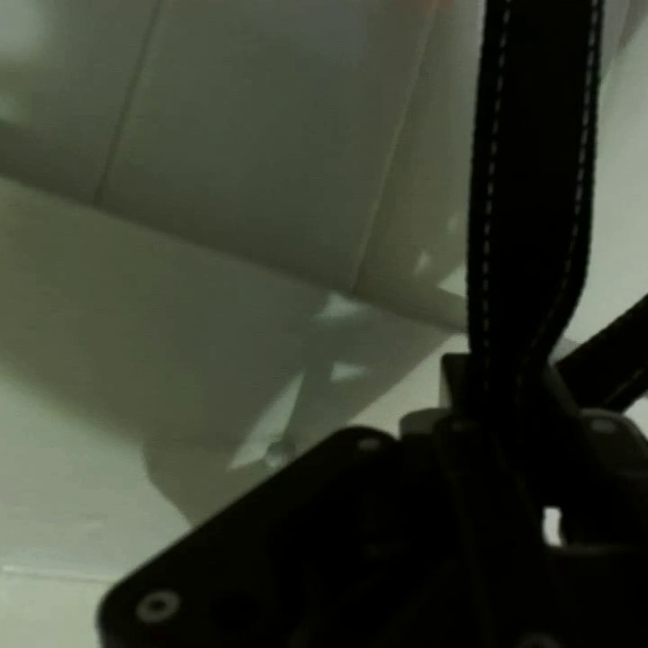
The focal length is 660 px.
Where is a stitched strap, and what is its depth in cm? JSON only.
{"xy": [533, 142], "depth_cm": 13.1}
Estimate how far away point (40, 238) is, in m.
0.157
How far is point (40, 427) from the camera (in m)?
0.162
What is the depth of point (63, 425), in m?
0.164
